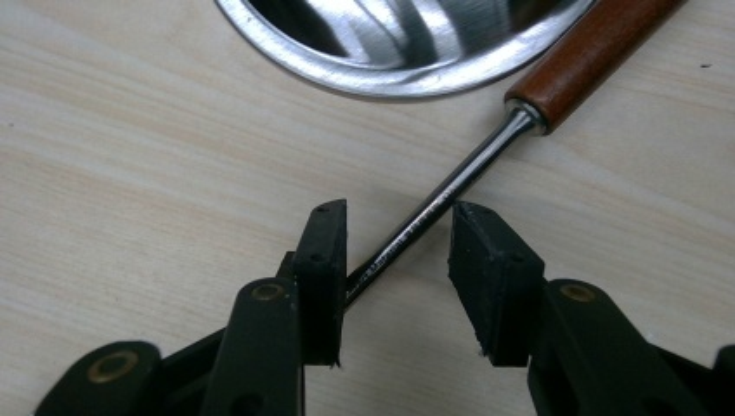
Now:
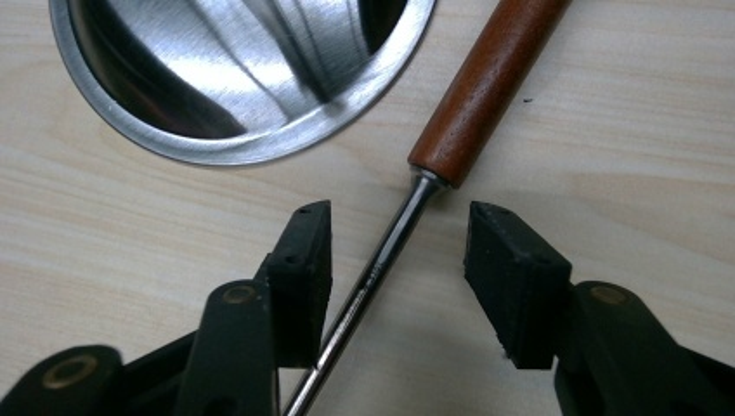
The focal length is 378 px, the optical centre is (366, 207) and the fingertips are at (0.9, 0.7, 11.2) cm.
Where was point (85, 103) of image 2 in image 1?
[215, 8]
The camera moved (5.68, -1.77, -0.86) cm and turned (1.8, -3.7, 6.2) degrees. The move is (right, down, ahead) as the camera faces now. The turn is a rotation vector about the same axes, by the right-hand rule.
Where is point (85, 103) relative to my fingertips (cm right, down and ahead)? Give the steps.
Match in image 1: (215, 8)
Lens distortion: small
Corrected for the turn = (215, 8) rotated by (-1.8, 3.7, -6.2) degrees = (226, 43)
Shift in x = 226 - 85 = 141 px
Pixels from centre = 226 - 366 = -140 px
Depth = (focal length * move right - pixels from centre * move ahead) / shift = (378 * 5.68 - (-140) * (-0.86)) / 141 = (2147.04 - 120.4) / 141 = 2026.64 / 141 = 14.4 cm
Right of the camera = (x - centre x) * depth / focal length = (85 - 366) * 14.4 / 378 = -10.7 cm
Down from the camera = (y - centre y) * depth / focal length = (103 - 207) * 14.4 / 378 = -4.0 cm
Offset = (right, down, depth) - fingertips = (-10.7, -4.0, 14.4) - (0.9, 0.7, 11.2) = (-11.6, -4.7, 3.2) cm
Between the fingers? no
